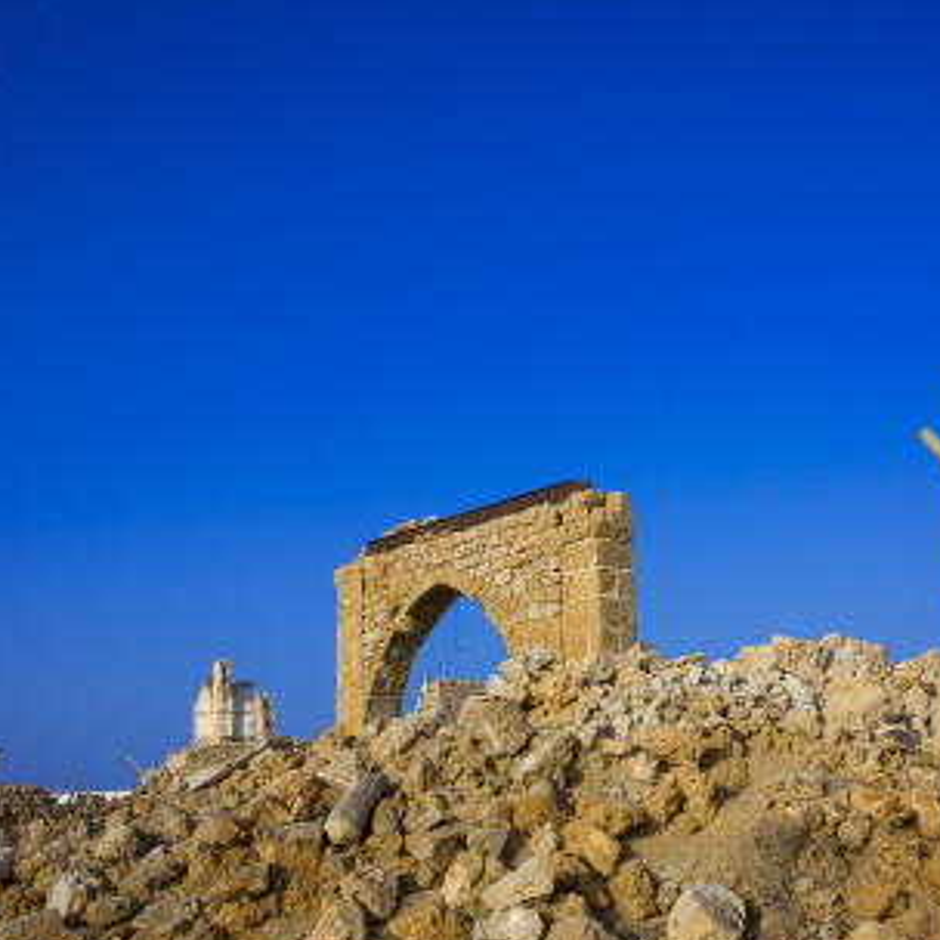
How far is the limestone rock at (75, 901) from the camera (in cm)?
442.2
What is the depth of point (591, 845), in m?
4.38
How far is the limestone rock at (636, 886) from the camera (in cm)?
418.8
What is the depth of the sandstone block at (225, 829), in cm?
466.8
